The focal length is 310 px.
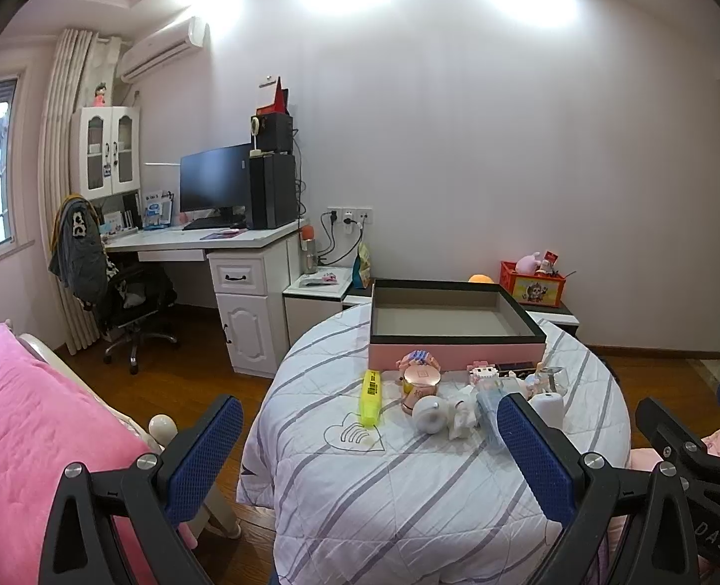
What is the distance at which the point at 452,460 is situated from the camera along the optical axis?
0.277 metres

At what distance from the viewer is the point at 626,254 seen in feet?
4.409

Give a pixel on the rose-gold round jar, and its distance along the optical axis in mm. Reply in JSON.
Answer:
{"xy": [421, 384], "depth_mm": 338}

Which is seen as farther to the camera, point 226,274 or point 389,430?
point 226,274

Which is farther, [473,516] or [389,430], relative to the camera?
[389,430]

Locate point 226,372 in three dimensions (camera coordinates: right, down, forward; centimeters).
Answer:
(-72.6, 42.9, 152.0)

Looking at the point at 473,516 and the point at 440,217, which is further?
the point at 440,217

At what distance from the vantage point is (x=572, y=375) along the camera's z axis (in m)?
0.394

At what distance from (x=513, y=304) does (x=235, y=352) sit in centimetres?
134.6

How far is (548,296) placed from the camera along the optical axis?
4.438 ft

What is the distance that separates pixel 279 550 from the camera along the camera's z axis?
25.6 cm

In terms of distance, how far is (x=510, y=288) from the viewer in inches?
54.71

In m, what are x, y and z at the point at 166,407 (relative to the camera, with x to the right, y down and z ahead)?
(-0.962, 0.551, 1.218)

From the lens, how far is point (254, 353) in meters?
1.448

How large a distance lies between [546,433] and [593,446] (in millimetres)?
324

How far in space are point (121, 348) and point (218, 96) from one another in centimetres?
179.4

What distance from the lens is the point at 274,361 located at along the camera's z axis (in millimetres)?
1442

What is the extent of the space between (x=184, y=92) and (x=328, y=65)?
1062mm
